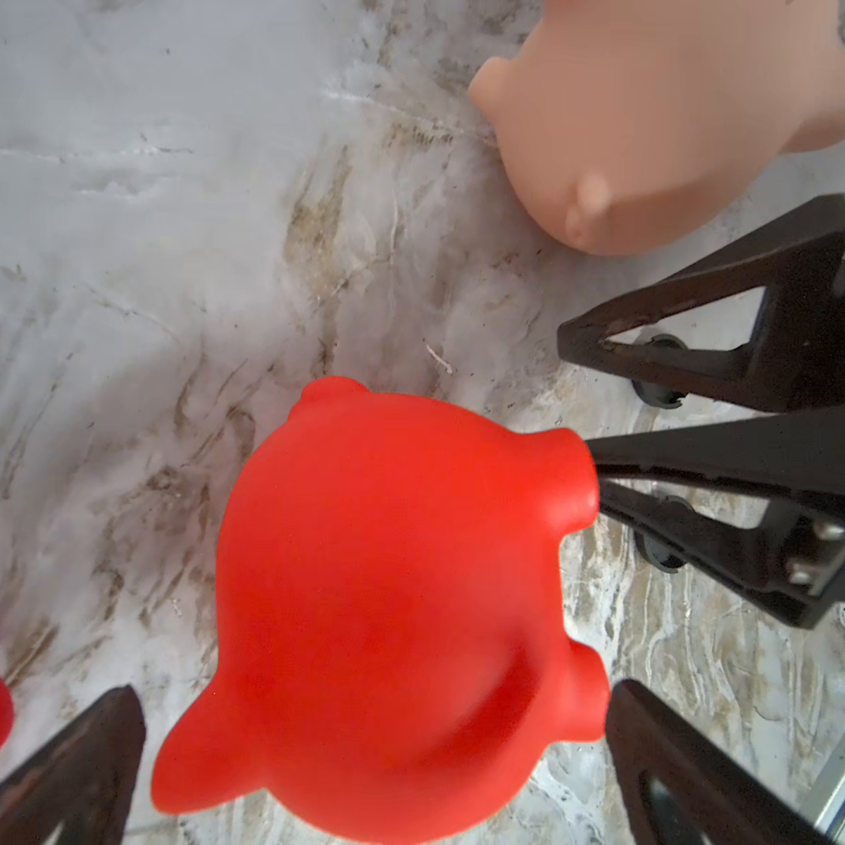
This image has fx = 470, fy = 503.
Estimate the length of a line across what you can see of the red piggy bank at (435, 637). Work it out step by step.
True size ≈ 9.9 cm
Edges: (216, 586), (607, 677)
Apparent size = sqrt((607 - 216)^2 + (677 - 586)^2) = 401 px
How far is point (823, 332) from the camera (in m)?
0.142
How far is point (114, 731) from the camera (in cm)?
8.5
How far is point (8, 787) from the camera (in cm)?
6.9
